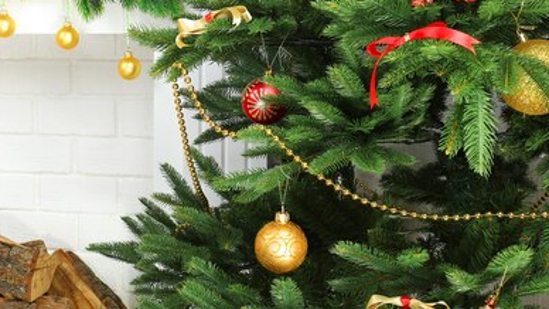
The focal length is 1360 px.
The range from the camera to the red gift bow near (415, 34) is 1.76 metres.
